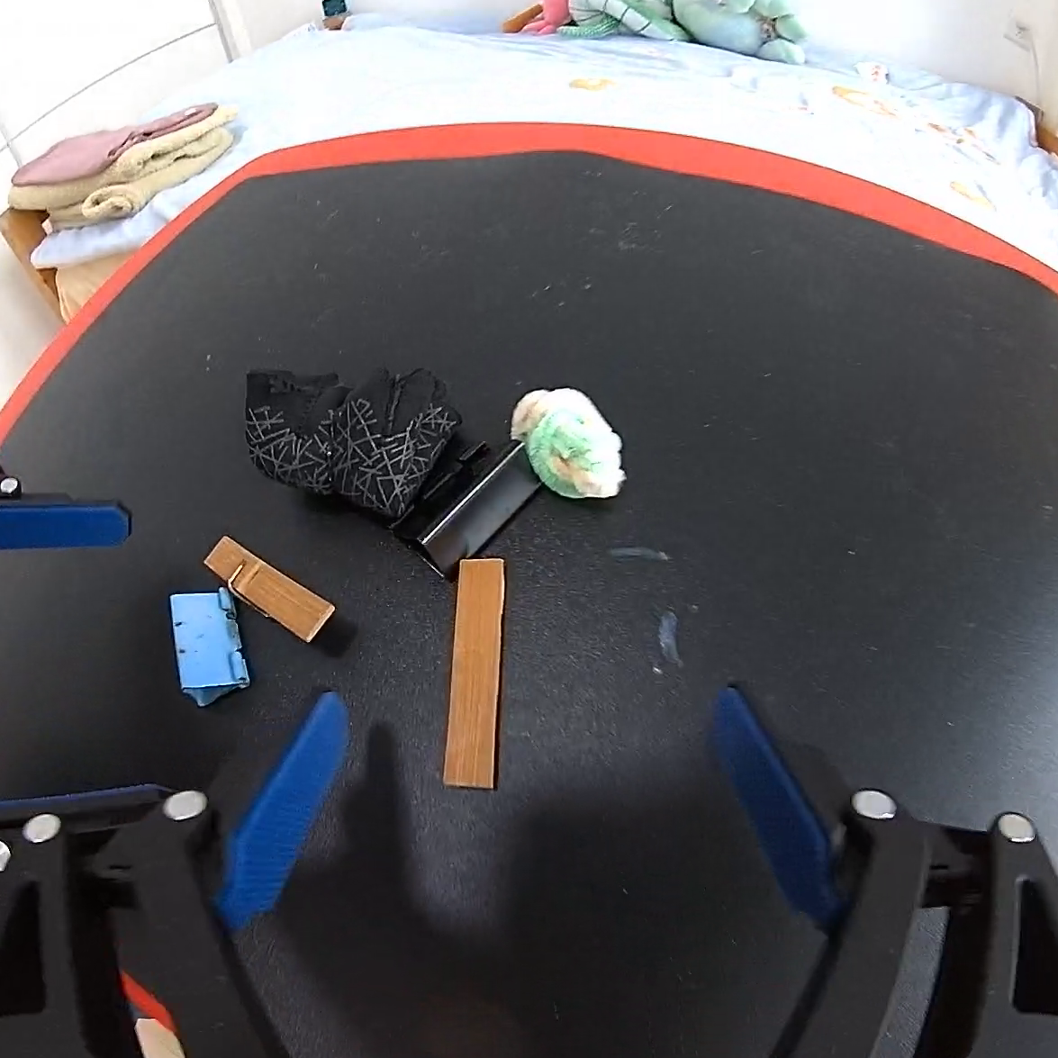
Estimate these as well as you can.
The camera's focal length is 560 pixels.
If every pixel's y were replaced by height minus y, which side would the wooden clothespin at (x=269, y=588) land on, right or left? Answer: Left.
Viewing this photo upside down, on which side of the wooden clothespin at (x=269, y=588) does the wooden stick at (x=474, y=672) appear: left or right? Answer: Left.
